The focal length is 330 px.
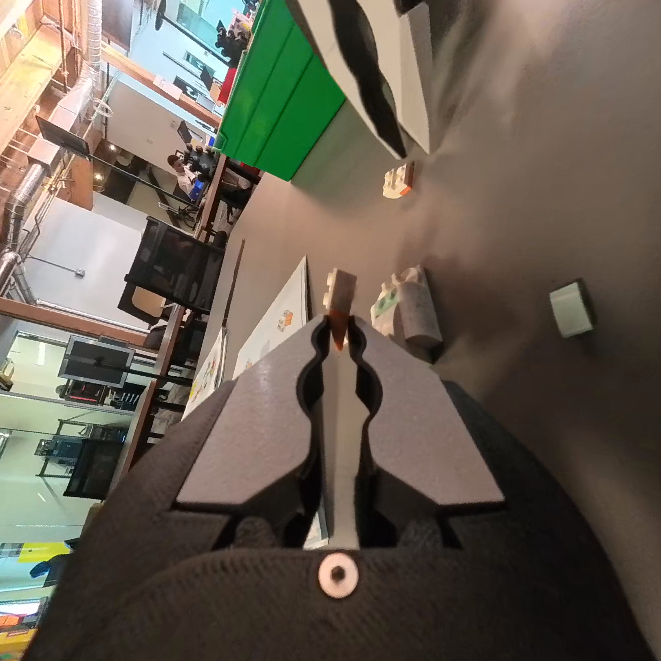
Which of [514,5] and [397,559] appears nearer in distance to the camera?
[397,559]

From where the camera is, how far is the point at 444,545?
0.06m

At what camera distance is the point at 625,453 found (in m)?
0.08

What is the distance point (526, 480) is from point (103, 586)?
3.10 inches

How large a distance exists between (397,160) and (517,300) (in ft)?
0.52

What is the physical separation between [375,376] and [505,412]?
0.05m

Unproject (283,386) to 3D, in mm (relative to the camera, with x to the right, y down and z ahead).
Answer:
(-13, 16, 93)

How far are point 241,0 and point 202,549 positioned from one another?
707.6 centimetres

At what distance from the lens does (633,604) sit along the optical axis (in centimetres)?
7.1

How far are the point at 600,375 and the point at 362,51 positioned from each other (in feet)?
0.67

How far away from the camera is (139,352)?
187.79 inches

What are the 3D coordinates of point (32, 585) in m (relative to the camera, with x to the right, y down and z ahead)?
(-4.258, 3.691, 4.648)

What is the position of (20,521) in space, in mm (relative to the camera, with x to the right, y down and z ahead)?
(-4535, 2828, 4823)

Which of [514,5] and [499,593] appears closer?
[499,593]

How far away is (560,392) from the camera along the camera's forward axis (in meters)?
0.10

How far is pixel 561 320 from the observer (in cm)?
10.1

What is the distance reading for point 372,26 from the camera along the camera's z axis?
16.2 cm

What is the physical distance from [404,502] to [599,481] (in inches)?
2.41

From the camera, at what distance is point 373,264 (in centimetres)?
22.0

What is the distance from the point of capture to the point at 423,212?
0.19m
